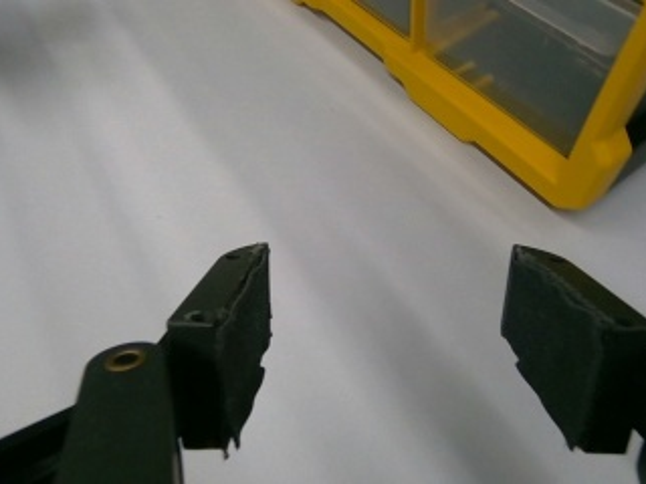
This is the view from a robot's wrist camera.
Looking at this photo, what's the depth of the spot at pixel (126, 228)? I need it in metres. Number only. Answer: 0.262
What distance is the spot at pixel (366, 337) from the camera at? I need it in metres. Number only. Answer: 0.204
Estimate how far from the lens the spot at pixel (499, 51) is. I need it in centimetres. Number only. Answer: 21.3
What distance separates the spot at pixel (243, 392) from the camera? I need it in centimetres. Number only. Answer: 7.9
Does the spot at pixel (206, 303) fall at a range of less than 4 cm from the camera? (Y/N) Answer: N
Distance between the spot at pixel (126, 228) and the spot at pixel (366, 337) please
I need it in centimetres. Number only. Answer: 15.6
